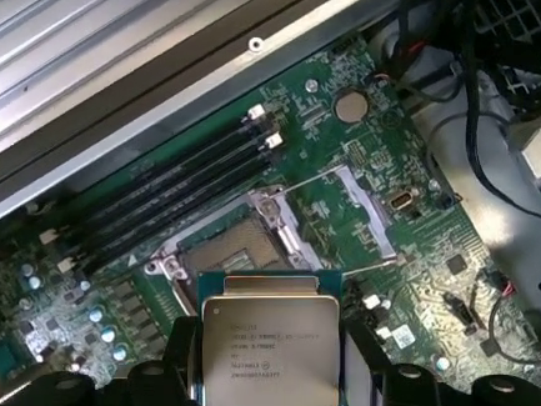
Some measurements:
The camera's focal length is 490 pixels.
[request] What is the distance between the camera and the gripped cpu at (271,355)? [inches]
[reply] Approximately 5.4 inches
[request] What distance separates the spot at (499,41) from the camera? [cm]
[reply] Approximately 28.7 centimetres
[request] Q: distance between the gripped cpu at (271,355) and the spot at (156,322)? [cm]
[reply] Approximately 19.6 centimetres
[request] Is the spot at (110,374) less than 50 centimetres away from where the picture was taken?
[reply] Yes
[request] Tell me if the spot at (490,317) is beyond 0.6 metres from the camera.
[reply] No
